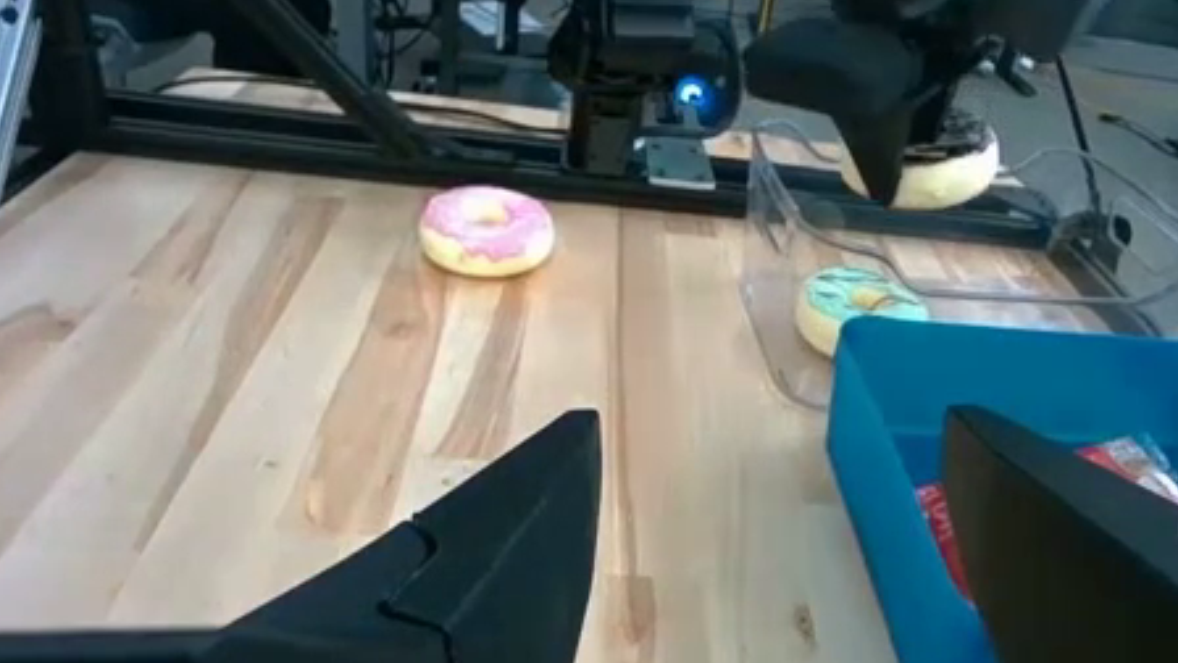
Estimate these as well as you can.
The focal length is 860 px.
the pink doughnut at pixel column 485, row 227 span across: 8.1 cm
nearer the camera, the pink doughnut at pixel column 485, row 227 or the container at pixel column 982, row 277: the pink doughnut
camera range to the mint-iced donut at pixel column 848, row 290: 46.9 cm
